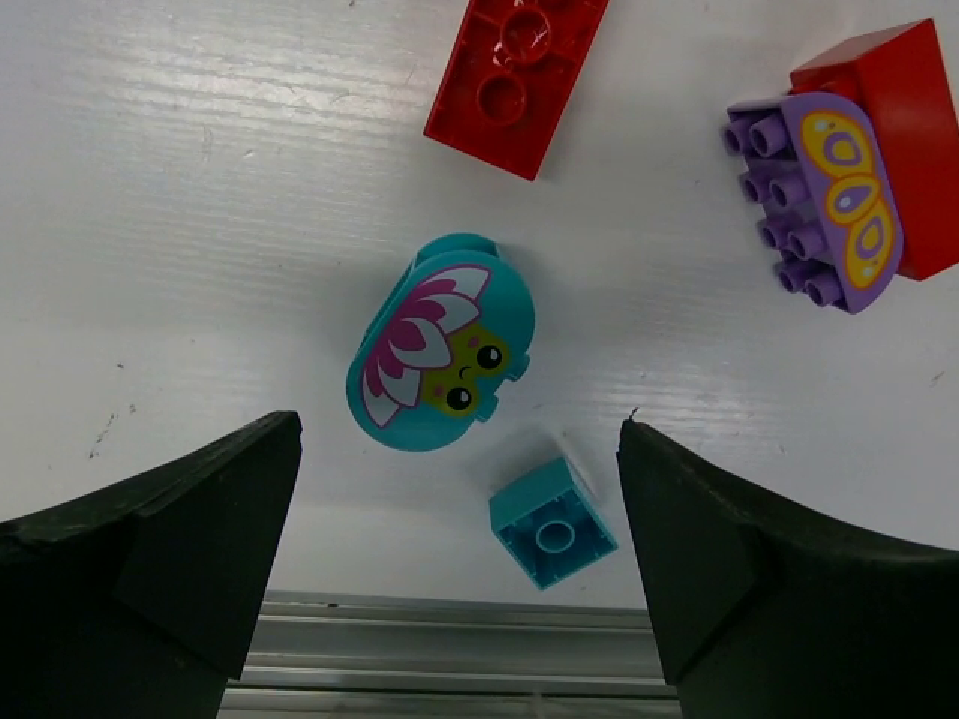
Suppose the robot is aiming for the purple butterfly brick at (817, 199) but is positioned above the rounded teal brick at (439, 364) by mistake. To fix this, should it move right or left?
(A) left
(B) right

(B) right

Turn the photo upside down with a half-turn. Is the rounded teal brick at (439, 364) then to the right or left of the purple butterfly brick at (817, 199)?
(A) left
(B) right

(B) right

